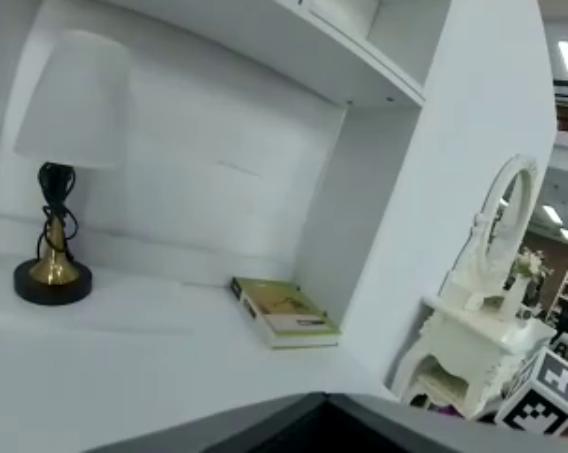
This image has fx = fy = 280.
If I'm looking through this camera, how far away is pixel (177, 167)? around 571 mm
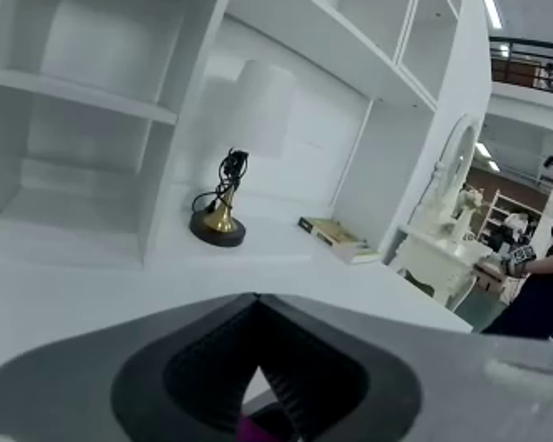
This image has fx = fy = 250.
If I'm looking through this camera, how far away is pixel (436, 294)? around 1301 mm
